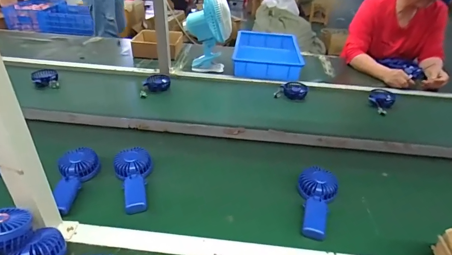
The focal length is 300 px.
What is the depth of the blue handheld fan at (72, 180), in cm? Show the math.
Endpoints: (96, 153), (57, 207)
Real span ≈ 14.9 cm
Apparent span = sqrt((96 - 57)^2 + (207 - 153)^2) = 67 px
Distance from the camera = focal length * real span / apparent span = 300 * 14.9 / 67 = 66.7 cm
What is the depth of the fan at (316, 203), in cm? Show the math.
Endpoints: (322, 167), (304, 236)
Real span ≈ 15.1 cm
Apparent span = sqrt((322 - 304)^2 + (236 - 167)^2) = 71 px
Distance from the camera = focal length * real span / apparent span = 300 * 15.1 / 71 = 63.8 cm
